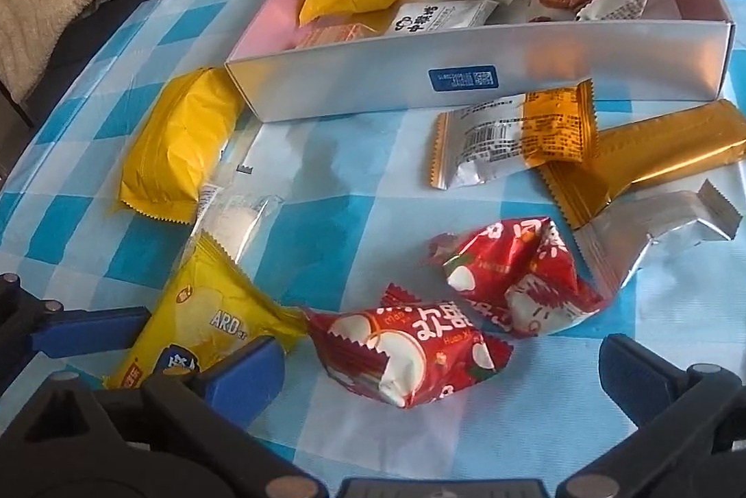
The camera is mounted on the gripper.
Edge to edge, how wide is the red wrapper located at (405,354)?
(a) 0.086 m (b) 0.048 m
b
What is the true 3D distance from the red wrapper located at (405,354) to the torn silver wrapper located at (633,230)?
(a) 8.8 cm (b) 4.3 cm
a
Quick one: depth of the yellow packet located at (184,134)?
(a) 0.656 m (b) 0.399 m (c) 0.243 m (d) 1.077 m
c
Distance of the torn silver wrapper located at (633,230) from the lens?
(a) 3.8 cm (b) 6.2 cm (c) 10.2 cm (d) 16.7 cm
d
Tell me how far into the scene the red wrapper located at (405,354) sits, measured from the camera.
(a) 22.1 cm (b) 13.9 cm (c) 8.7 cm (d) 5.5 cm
b
